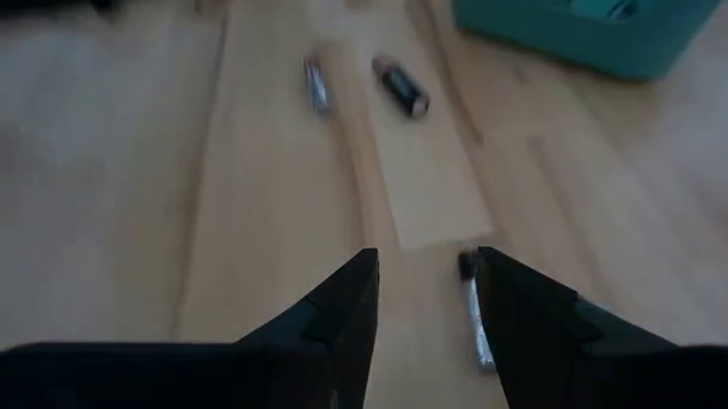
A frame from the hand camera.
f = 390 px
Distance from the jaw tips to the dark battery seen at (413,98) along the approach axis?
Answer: 4.5 in
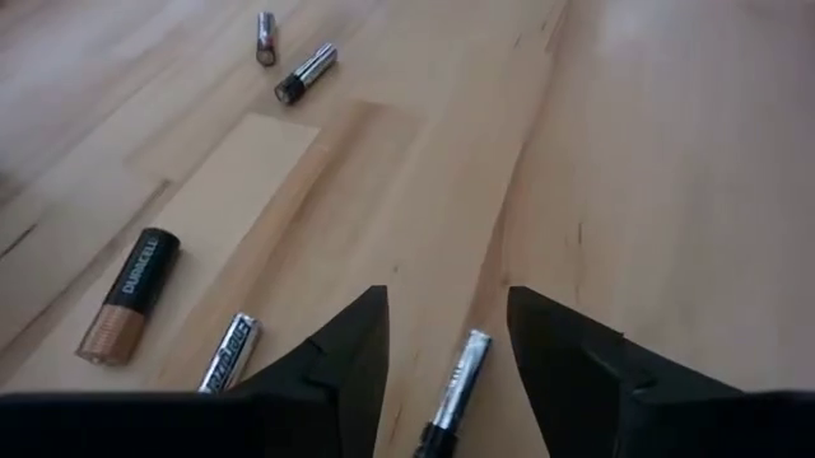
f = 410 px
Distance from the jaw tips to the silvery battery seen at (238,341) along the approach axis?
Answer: 0.7 in
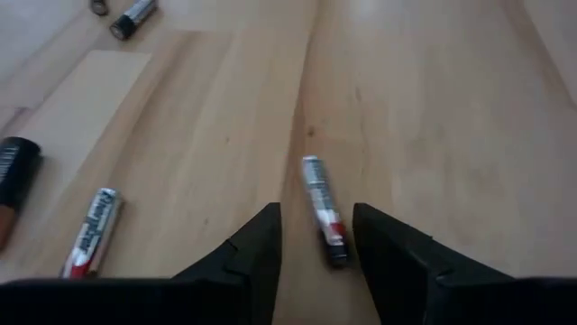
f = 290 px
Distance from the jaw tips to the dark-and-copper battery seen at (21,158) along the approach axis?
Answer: 0.8 in
